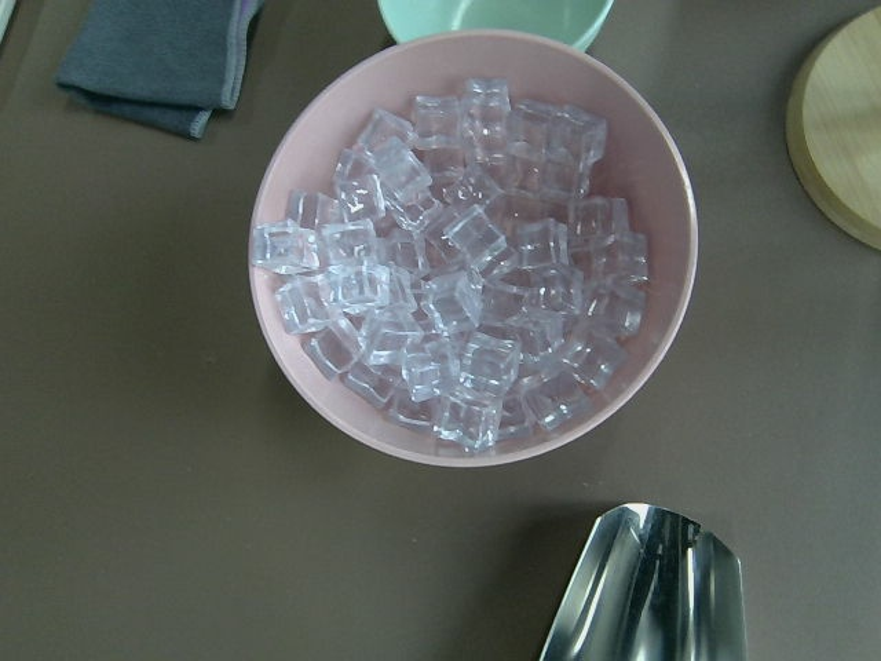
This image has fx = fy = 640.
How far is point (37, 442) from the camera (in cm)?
41.1
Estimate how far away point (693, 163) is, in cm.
36.9
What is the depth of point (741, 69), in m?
0.373
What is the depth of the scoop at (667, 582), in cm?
30.7
